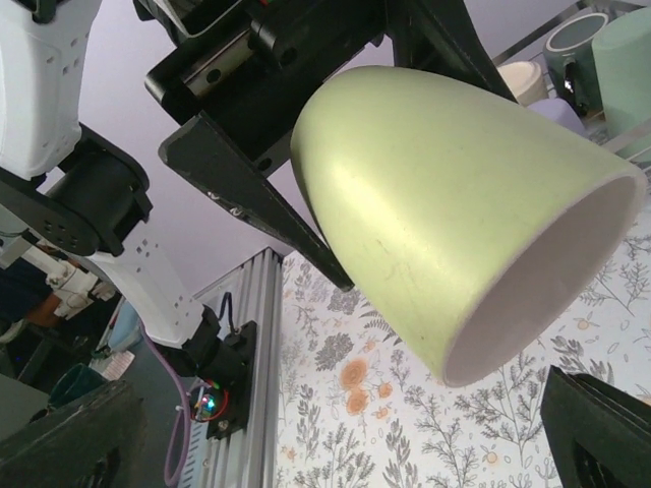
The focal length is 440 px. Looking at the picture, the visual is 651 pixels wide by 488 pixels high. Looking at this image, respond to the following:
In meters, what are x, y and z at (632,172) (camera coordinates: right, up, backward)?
(0.074, 0.017, -0.102)

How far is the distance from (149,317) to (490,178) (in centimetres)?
51.1

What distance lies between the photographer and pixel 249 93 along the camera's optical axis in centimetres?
16.5

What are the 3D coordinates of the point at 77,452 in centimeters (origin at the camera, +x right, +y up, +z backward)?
(-4.2, -3.6, -7.5)

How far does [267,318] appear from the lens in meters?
0.743

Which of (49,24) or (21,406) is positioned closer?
(49,24)

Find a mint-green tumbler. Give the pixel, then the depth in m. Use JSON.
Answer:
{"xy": [648, 76], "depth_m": 0.387}

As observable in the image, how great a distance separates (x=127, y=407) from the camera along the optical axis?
91 millimetres

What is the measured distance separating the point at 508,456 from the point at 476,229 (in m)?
0.342

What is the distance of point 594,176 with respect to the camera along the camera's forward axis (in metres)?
0.095

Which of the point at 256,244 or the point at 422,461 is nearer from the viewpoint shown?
the point at 422,461

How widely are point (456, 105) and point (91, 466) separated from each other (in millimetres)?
124

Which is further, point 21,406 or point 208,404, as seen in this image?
point 21,406

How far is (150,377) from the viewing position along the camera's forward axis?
850 millimetres

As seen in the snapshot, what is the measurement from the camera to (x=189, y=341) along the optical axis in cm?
58.4

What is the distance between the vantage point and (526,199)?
3.78 inches

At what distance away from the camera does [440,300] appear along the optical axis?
0.105 metres

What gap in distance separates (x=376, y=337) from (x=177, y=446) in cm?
34.9
